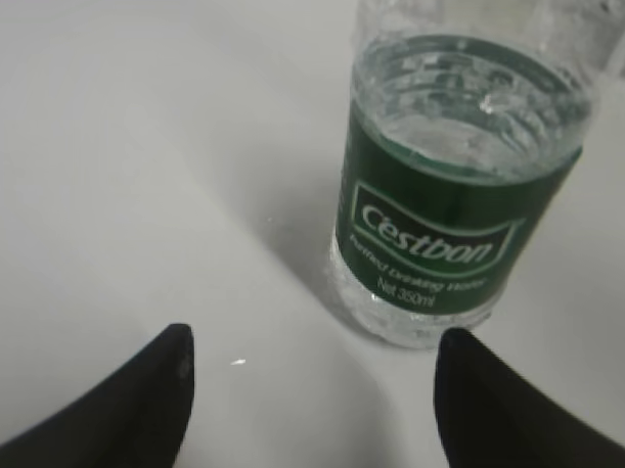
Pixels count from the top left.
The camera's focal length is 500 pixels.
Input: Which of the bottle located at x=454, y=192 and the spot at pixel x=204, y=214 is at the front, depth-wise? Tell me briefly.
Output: The bottle located at x=454, y=192 is in front.
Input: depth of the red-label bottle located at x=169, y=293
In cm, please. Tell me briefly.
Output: I can't see the red-label bottle here.
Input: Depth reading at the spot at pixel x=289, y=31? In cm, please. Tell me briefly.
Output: Approximately 30.8 centimeters.
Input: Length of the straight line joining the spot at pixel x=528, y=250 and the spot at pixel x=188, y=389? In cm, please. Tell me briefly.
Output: Estimated: 14.3 centimeters.
